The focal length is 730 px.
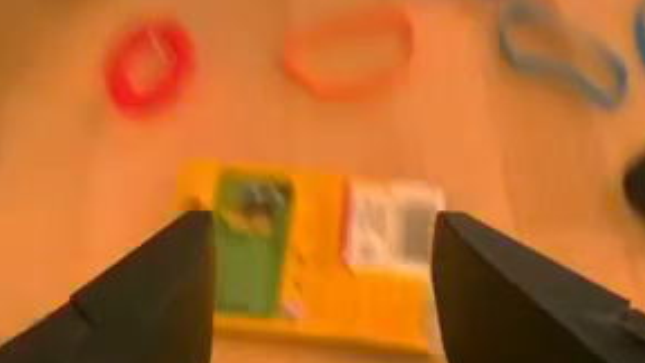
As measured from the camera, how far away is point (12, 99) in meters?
0.341

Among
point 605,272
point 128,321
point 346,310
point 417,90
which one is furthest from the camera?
point 417,90

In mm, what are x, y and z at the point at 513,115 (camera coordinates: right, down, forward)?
(90, -32, 354)

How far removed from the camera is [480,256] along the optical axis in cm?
9.2

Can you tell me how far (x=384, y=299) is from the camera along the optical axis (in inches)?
11.54

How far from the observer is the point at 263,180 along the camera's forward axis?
315 mm

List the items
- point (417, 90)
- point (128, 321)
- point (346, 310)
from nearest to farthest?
point (128, 321) → point (346, 310) → point (417, 90)

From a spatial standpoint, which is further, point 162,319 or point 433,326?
point 433,326

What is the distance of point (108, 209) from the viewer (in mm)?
317

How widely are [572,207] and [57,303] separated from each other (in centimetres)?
22.5

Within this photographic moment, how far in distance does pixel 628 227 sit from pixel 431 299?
10.0 cm

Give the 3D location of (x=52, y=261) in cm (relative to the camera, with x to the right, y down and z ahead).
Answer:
(-11.5, 3.4, 30.4)

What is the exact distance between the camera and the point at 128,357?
2.49 inches

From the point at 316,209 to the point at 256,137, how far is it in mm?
52

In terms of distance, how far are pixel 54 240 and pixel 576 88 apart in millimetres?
256

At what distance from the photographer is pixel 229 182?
31.3cm

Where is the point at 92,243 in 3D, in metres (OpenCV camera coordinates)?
(-0.100, 0.026, 0.309)

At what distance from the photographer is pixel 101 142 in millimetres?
333

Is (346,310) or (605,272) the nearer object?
(346,310)

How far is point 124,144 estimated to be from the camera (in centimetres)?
33.3

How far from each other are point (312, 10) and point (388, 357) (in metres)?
0.183

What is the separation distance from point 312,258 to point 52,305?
0.356 ft

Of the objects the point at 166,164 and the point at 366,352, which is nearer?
the point at 366,352
